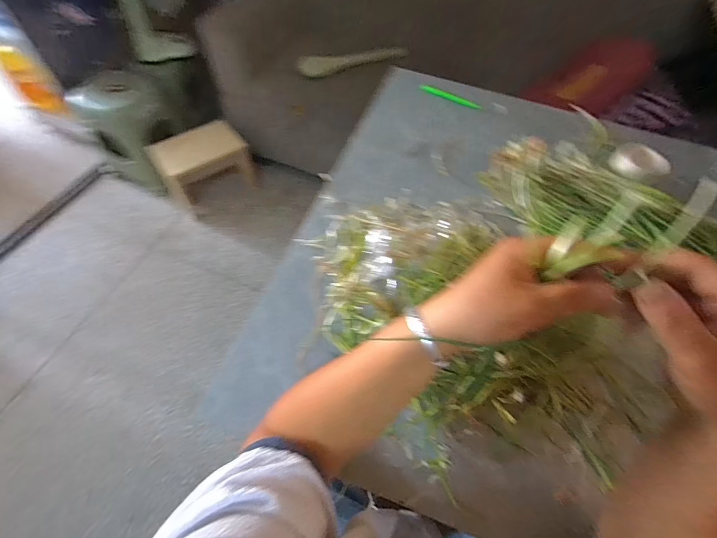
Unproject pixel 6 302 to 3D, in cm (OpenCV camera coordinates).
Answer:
(-117.3, 11.1, 111.3)

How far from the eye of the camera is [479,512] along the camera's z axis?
1.145 ft

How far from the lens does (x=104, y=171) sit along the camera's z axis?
59.57 inches

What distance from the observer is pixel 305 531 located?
213 mm

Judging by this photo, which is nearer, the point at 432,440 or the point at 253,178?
the point at 432,440

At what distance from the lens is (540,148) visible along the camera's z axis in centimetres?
56.0

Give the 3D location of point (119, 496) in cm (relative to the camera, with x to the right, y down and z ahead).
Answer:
(-65.9, 62.8, 92.0)

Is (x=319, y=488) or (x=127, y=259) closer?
(x=319, y=488)

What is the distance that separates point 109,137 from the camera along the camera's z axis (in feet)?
4.244

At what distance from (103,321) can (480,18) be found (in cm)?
180.9

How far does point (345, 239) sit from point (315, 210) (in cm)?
7.2

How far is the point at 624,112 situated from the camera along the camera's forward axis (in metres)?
1.044

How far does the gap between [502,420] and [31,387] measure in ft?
4.428

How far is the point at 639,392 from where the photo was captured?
0.414 metres

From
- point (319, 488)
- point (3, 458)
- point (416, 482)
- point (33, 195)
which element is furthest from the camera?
point (33, 195)

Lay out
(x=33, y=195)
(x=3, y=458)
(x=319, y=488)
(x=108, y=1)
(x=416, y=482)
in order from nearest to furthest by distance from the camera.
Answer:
(x=319, y=488) → (x=416, y=482) → (x=3, y=458) → (x=108, y=1) → (x=33, y=195)

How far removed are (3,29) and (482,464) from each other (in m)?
2.099

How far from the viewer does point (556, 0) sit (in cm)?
112.4

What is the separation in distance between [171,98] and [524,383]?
5.556 feet

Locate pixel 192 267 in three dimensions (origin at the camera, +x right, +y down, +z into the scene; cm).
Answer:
(-65.0, -0.5, 130.7)

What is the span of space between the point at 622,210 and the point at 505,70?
1088mm

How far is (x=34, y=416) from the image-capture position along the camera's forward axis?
3.266 ft

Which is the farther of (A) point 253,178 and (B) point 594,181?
(A) point 253,178
